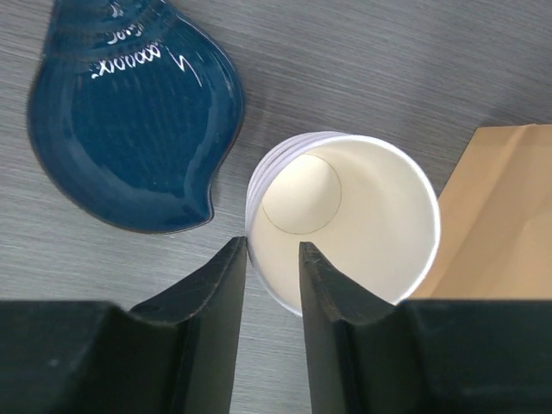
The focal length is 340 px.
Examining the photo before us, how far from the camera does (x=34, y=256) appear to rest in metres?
0.29

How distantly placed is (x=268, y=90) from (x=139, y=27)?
4.32 inches

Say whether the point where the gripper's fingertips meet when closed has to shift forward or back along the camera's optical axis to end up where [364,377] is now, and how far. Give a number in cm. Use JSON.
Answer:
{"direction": "back", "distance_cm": 9.9}

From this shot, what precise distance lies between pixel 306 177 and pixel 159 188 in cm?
12.6

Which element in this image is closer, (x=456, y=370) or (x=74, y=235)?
(x=456, y=370)

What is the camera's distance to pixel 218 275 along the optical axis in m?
0.10

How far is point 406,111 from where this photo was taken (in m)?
0.31

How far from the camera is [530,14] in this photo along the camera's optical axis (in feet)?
1.02

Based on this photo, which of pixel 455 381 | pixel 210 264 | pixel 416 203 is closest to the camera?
pixel 455 381

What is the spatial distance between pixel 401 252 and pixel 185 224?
17.0 cm

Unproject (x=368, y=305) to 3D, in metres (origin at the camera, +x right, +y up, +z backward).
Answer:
(0.021, -0.022, -0.076)

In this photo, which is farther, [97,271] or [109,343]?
[97,271]

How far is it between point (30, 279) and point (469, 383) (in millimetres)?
357

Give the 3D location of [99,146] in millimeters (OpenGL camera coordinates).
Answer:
(-141, 48, -266)

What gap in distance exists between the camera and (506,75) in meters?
0.32

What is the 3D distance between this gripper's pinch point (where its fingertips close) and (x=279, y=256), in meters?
0.06

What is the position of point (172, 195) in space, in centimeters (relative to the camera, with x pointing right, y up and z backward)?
(-8.7, 0.9, -28.1)

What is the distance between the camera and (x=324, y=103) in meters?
0.30

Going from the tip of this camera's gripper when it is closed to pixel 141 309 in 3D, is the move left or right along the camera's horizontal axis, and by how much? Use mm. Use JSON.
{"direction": "left", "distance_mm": 27}

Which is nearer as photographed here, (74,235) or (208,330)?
(208,330)

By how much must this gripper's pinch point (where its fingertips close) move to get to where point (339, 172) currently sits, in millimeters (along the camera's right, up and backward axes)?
(45, 41, -81)

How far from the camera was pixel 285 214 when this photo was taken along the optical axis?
25.0cm

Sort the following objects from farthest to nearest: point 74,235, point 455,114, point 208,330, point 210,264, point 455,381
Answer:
point 455,114 > point 74,235 > point 210,264 > point 208,330 > point 455,381

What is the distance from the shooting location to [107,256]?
0.985 ft

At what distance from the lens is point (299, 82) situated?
0.964 feet

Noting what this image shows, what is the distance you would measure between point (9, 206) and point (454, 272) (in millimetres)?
371

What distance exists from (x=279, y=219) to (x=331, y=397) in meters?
0.18
